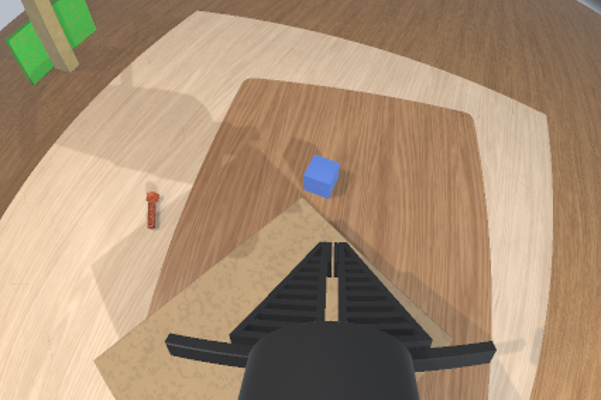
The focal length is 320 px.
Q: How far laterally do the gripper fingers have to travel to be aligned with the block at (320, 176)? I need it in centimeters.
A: Left 1.2 cm.
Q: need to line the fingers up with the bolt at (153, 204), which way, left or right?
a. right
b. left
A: b. left
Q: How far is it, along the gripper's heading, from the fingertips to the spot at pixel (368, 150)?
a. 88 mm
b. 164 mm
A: b. 164 mm
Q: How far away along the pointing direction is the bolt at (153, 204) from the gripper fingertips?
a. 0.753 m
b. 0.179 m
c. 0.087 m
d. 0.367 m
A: c. 0.087 m
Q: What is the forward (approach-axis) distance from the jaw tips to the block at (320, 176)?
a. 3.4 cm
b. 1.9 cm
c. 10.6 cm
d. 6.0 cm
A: c. 10.6 cm
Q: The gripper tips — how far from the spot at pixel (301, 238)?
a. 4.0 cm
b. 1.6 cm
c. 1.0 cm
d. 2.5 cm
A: a. 4.0 cm
